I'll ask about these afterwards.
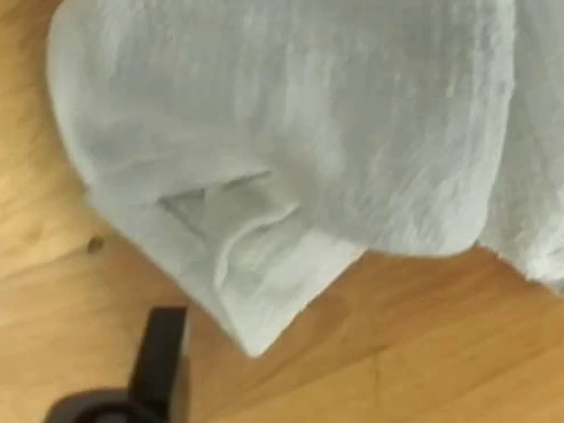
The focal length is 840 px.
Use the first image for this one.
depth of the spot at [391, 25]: 20.9 cm.
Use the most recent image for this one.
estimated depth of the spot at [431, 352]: 30.5 cm.
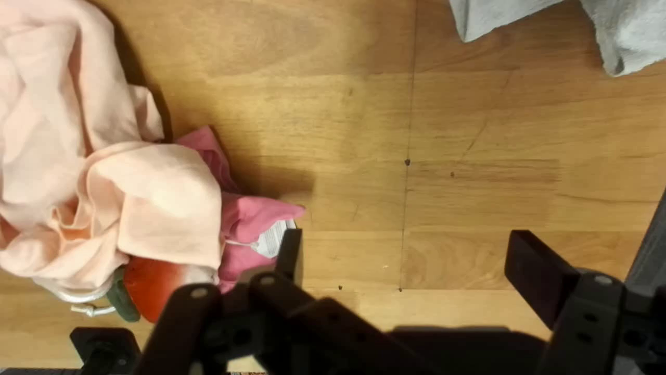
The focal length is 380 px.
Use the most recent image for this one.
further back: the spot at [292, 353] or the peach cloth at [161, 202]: The peach cloth at [161, 202].
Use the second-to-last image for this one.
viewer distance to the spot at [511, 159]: 23.9 cm.
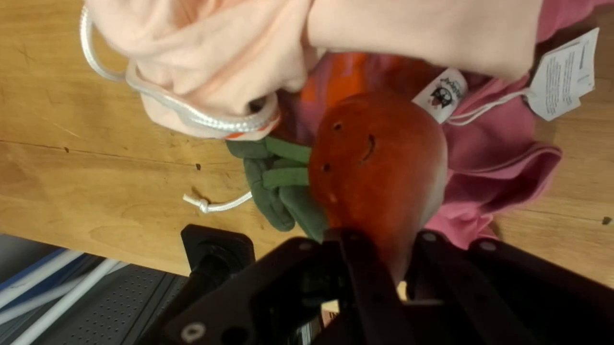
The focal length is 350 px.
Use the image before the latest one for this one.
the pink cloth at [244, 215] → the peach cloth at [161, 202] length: 6.5 cm.
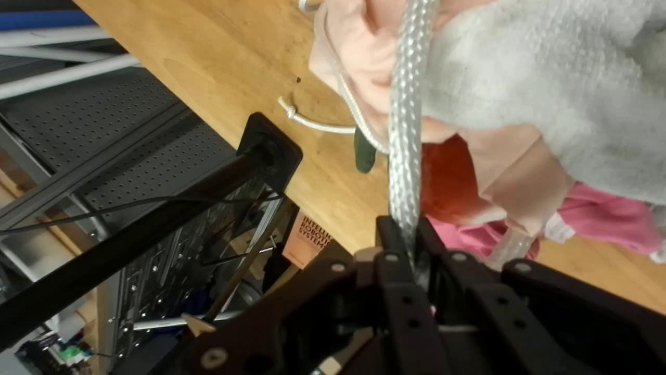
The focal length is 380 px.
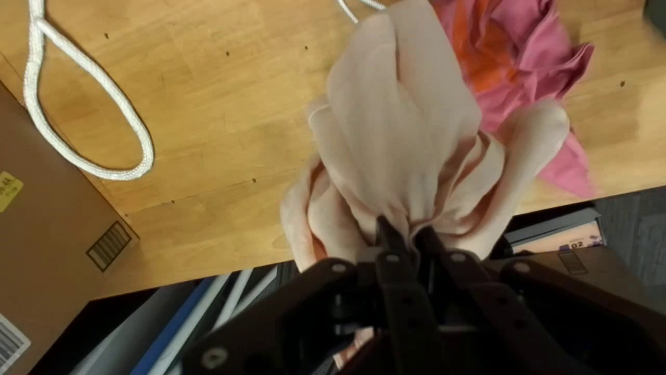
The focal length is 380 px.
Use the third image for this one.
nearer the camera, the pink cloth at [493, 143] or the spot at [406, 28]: The spot at [406, 28].
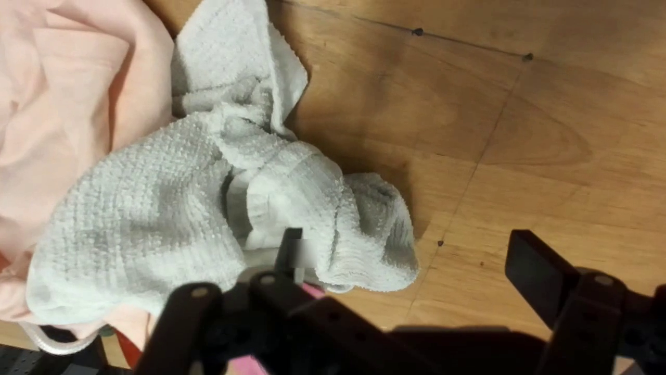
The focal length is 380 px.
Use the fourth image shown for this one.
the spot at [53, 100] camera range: 101.8 cm.
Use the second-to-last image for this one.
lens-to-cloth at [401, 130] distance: 16.2 cm.
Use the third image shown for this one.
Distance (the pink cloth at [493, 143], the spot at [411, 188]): 9.7 cm.
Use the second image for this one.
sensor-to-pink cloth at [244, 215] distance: 31.5 cm.
